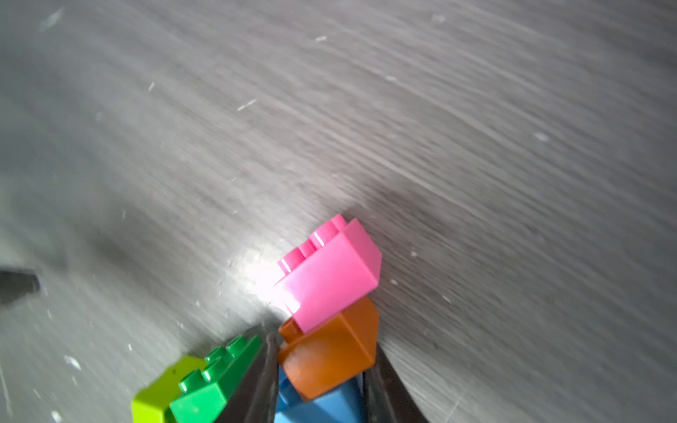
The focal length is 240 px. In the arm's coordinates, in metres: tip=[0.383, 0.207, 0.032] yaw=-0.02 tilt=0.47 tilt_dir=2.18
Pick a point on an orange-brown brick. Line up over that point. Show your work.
Orange-brown brick: at (330, 355)
Going straight down, the gripper lands at: (328, 348)
Gap right in the image ≈ 0.005 m
Gap up in the image ≈ 0.008 m, after correcting for the viewing angle (in raw pixels, the point is below the landing spot)
Image right, in the arm's axes = (cos(yaw), sin(yaw)) = (cos(-0.02), sin(-0.02)) = (1.000, -0.020)
Image up, in the arm's axes = (-sin(yaw), cos(yaw)) = (0.020, 1.000)
Move = gap right * image right + gap up * image up = 0.005 * (1.000, -0.020) + 0.008 * (0.020, 1.000) = (0.005, 0.008) m
Target = tip + move = (0.383, 0.207) + (0.005, 0.008) = (0.388, 0.215) m
Length of the move = sqrt(0.005^2 + 0.008^2) = 0.009 m
Lined up before the move (within 0.02 m)? 0.009 < 0.02, so yes
